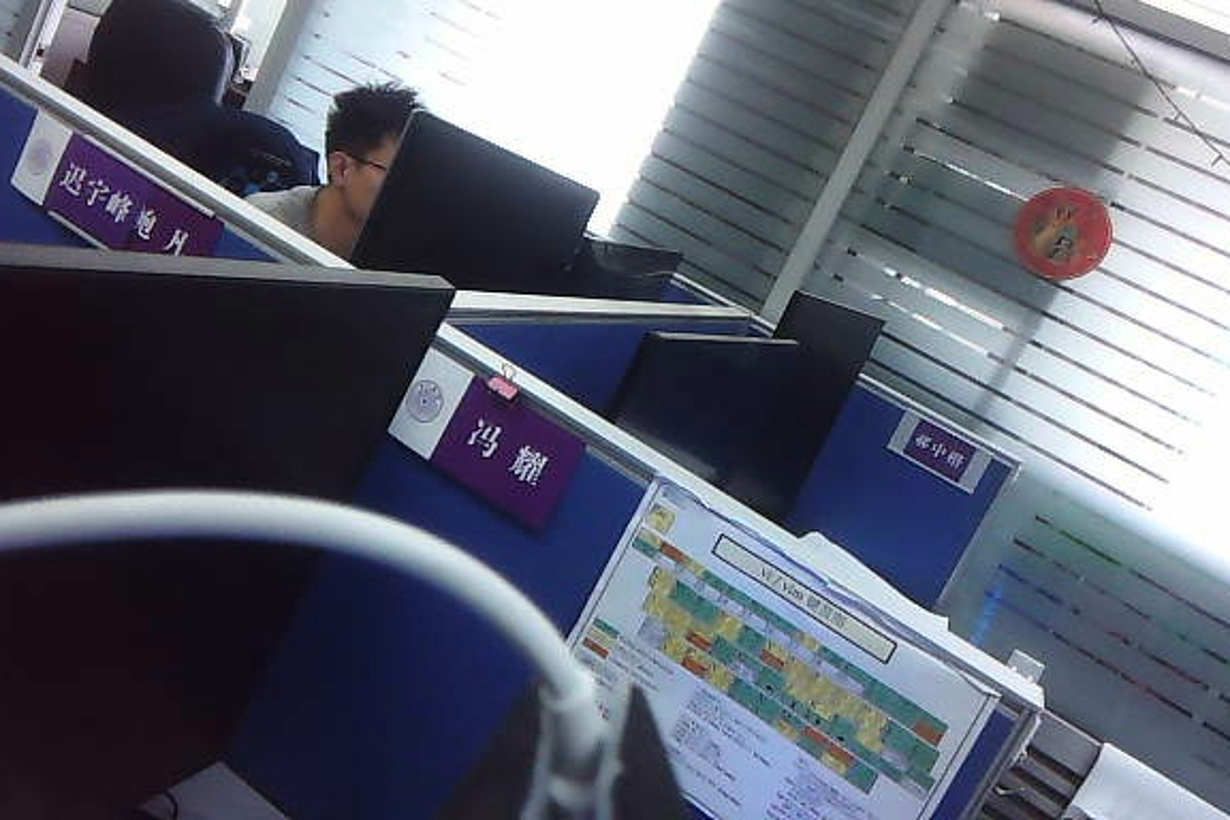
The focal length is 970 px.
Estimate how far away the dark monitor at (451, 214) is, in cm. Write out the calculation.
Physical size ≈ 27.3 cm
Edge pixels: (385, 186), (568, 263)
Apparent size = sqrt((568 - 385)^2 + (263 - 186)^2) = 199 px
Depth = focal length * physical size / apparent size = 970 * 27.3 / 199 = 133.1 cm
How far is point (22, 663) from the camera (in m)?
0.428
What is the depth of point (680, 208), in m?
2.034
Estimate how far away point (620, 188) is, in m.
2.078
